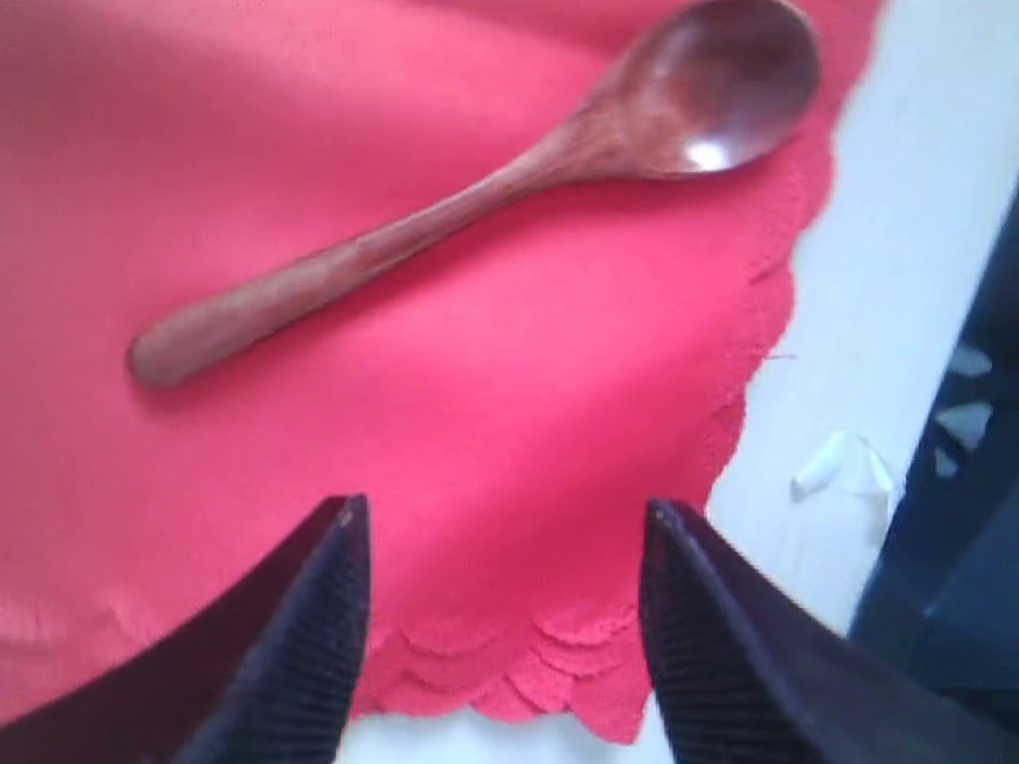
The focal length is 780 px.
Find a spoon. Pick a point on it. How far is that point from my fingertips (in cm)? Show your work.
Where the fingertips would meet: at (517, 554), depth ~ 12.0 cm
Spoon: at (480, 191), depth ~ 19.6 cm
Forward = object depth - fingertip depth = 19.6 - 12.0 = 7.6 cm
Right of the fingertips ~ -0.8 cm
Down from the fingertips ~ -7.1 cm
Straight-line distance = sqrt(forward**2 + right**2 + down**2) = sqrt(7.6**2 + (-0.8)**2 + (-7.1)**2) = 10.4 cm
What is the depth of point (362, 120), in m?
0.186
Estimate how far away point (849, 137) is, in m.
0.217
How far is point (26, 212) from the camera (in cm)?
17.6
